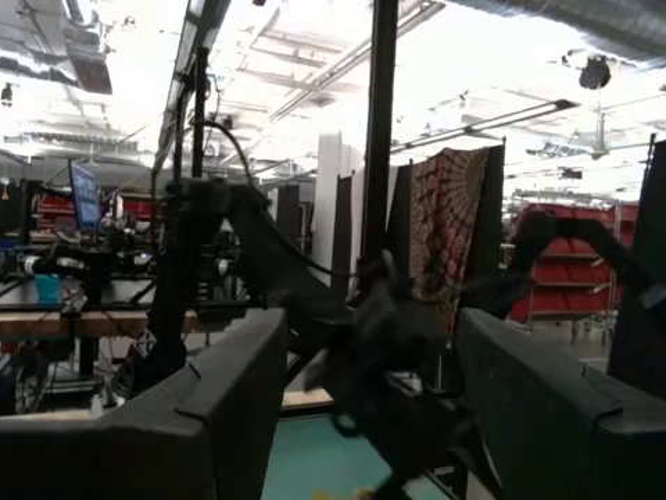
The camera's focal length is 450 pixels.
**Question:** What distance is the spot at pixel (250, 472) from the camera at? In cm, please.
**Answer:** Roughly 7.3 centimeters.

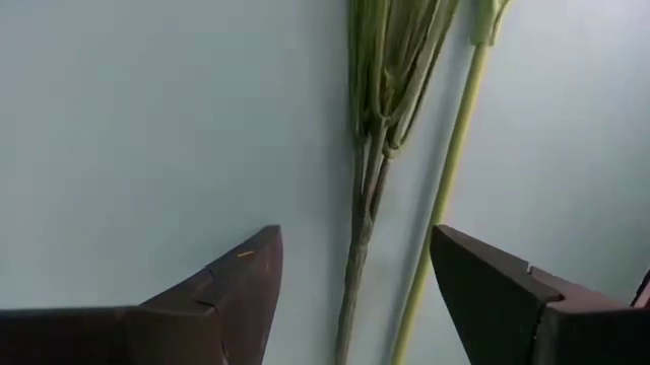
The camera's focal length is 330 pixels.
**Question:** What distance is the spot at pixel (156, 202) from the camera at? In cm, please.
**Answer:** Roughly 10.9 centimeters.

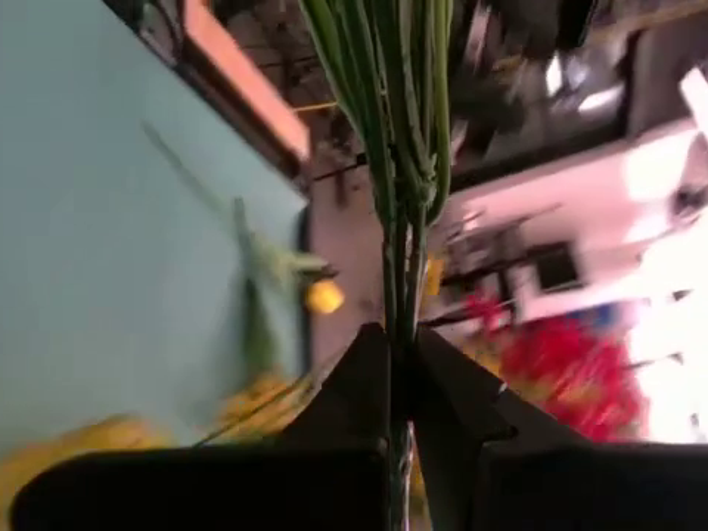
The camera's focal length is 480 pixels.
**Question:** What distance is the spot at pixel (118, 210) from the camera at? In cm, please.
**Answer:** Roughly 40.9 centimeters.

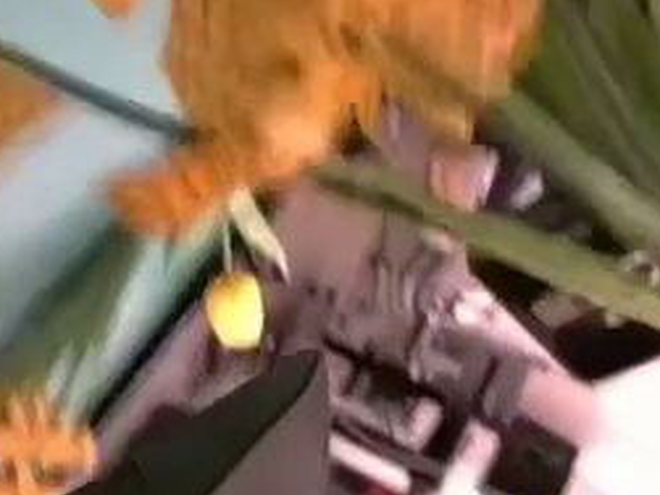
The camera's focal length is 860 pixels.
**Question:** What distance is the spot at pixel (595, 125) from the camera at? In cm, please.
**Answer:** Roughly 14.7 centimeters.

